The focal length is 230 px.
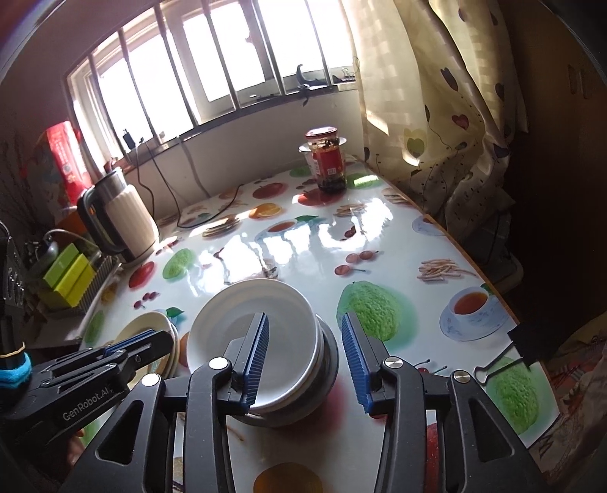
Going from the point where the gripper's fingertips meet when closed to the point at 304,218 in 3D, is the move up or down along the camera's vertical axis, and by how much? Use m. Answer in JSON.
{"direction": "up", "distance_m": 0.111}

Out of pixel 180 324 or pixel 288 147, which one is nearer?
pixel 180 324

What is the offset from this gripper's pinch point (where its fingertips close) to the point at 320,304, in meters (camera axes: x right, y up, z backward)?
(0.020, -0.021, -0.152)

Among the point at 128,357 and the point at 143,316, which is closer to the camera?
the point at 128,357

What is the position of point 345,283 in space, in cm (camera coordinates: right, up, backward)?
(5.5, -3.4, -29.5)

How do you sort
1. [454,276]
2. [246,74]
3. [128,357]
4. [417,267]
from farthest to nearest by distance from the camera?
1. [246,74]
2. [417,267]
3. [454,276]
4. [128,357]

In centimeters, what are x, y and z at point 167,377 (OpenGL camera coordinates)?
(-16.5, -14.6, -22.0)

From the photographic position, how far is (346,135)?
640 millimetres

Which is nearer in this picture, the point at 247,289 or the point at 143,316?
the point at 247,289

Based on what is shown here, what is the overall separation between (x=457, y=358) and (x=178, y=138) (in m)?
0.81

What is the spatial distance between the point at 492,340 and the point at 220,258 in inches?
16.94

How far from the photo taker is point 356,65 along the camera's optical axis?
43.9 centimetres

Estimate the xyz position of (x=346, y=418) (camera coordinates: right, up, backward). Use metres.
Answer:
(0.040, -0.147, -0.173)

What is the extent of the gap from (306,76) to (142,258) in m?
0.71

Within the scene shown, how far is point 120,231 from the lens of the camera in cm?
43.3

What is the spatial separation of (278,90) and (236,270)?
566mm

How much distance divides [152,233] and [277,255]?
0.38m

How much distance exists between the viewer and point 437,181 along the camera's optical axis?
1.617 feet

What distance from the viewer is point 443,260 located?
0.27 meters

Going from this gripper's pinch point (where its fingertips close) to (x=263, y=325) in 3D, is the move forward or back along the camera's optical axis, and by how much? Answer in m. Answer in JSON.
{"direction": "back", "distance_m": 0.021}

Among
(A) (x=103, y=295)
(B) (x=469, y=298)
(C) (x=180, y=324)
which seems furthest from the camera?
(A) (x=103, y=295)

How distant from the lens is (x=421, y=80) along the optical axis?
400 millimetres

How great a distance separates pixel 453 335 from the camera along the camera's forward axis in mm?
200

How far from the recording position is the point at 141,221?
47.8 centimetres

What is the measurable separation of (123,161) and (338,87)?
739 millimetres

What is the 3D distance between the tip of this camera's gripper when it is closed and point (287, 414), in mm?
92

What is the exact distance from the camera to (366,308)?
0.26 m
